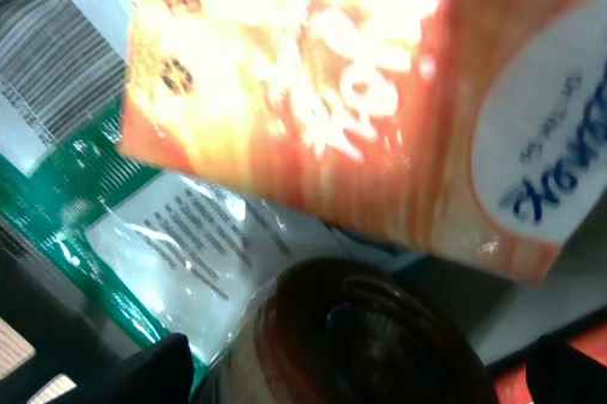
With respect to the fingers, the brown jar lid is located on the right.
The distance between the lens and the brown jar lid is 0.094 m.
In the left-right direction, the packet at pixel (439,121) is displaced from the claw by 0.013 m to the right.
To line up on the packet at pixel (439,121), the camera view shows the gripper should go up.
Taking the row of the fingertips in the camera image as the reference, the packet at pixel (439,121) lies above it.
